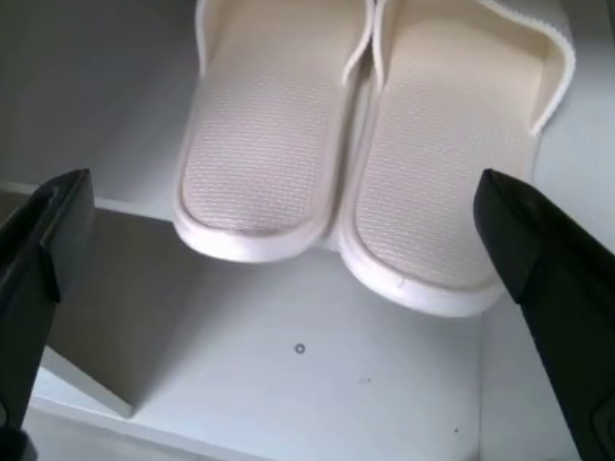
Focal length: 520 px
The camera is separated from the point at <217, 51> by 10.7 inches.
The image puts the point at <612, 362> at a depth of 3.4 inches.
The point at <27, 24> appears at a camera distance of 11.2 inches.
